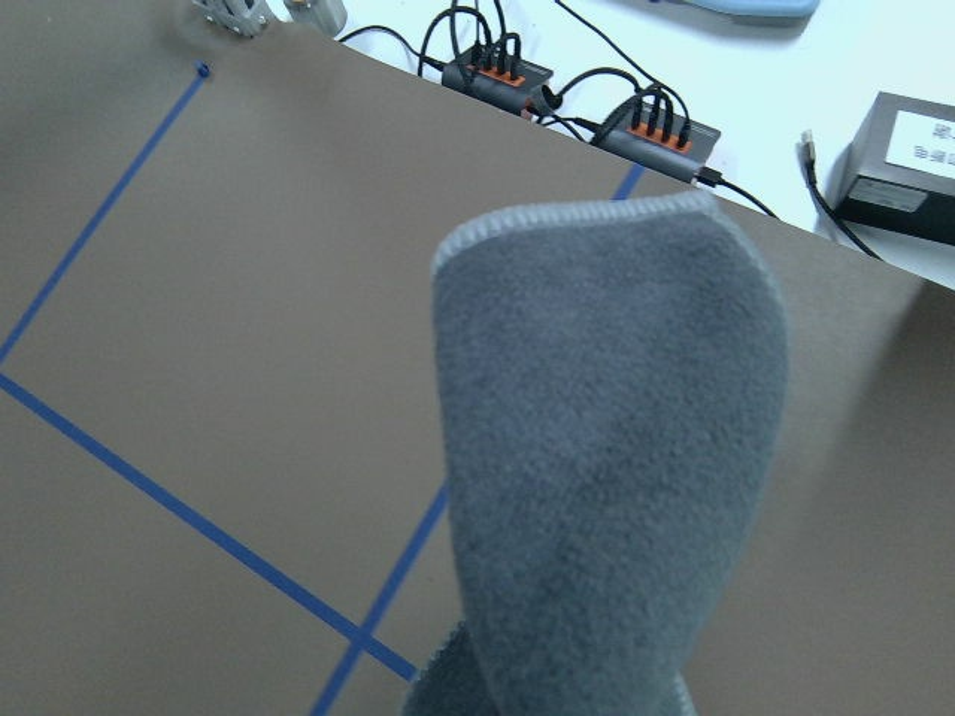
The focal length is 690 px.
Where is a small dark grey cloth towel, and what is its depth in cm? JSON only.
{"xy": [612, 331], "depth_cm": 14.3}
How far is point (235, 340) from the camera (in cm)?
54.8
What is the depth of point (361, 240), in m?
0.556
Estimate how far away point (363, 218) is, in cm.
56.2
